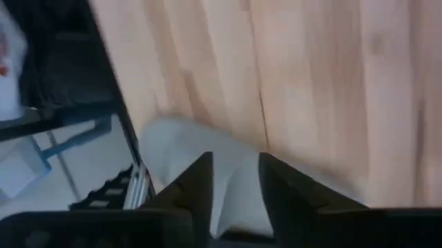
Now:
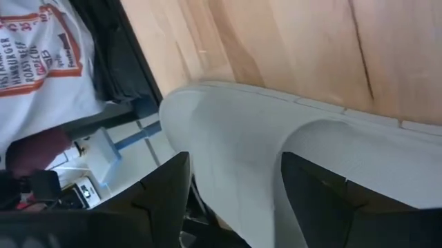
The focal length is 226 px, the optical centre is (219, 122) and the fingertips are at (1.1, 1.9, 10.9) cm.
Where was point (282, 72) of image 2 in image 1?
[223, 119]
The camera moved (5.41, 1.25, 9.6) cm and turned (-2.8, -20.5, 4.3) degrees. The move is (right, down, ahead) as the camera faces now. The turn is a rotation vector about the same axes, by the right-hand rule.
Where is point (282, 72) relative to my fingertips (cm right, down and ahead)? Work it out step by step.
Same point in image 1: (223, 119)
Lens distortion: small
With the camera's turn undone = (223, 119) rotated by (2.8, 20.5, -4.3) degrees = (307, 104)
Disparity in y = 104 − 72 = 32 px
Pixels from centre = 104 − 122 = -18 px
Depth = (focal length × move down − pixels from centre × move ahead) ÷ disparity = (226 × 1.25 − (-18) × 9.6) ÷ 32 = (282.5 − (-172.8)) ÷ 32 = 455.3 ÷ 32 = 14.2 cm
Right of the camera = (x − centre x) × depth ÷ focal length = (282 − 219) × 14.2 ÷ 226 = 4.0 cm
Down from the camera = (y − centre y) × depth ÷ focal length = (72 − 122) × 14.2 ÷ 226 = -3.1 cm
Offset = (right, down, depth) − fingertips = (4.0, -3.1, 14.2) − (1.1, 1.9, 10.9) = (2.9, -5.0, 3.3) cm
Between the fingers? no
